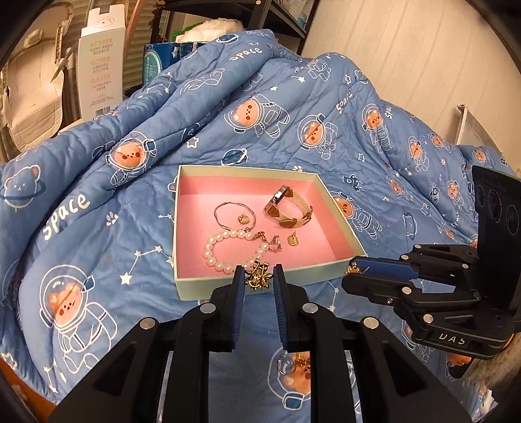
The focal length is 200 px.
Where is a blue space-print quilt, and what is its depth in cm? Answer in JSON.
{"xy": [94, 250], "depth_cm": 15.3}
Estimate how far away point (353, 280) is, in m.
0.125
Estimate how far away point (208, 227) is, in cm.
23.2
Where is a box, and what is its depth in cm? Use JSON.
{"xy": [328, 243], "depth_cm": 26.7}
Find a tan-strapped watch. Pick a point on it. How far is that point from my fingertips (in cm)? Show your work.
Where the fingertips would meet: pixel (259, 271), depth: about 13.1 cm
Tan-strapped watch: pixel (285, 221), depth: about 25.0 cm
Ahead = object depth - fingertip depth = 25.0 - 13.1 = 11.9 cm
Right of the fingertips: about 3.2 cm
Down from the fingertips: about -3.2 cm
Total distance = sqrt(ahead^2 + right^2 + down^2) = sqrt(11.9^2 + 3.2^2 + (-3.2)^2) = 12.7 cm
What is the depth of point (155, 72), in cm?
35.4
